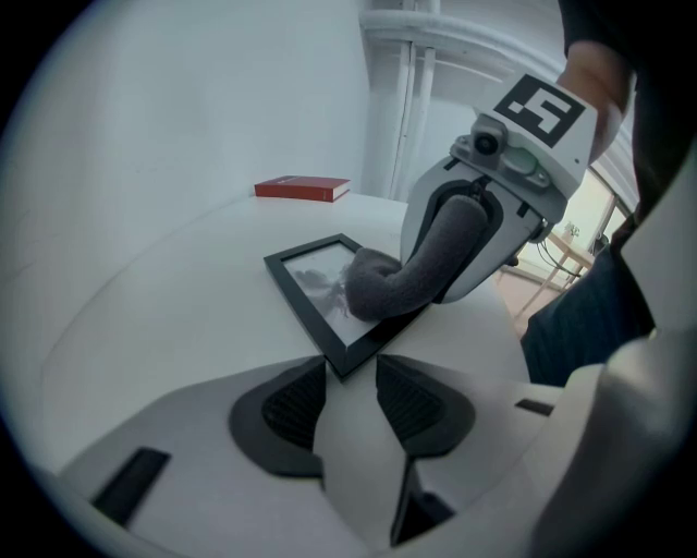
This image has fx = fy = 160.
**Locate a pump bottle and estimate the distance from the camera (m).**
Pump bottle not found

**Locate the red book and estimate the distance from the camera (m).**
(303, 189), 0.392 m

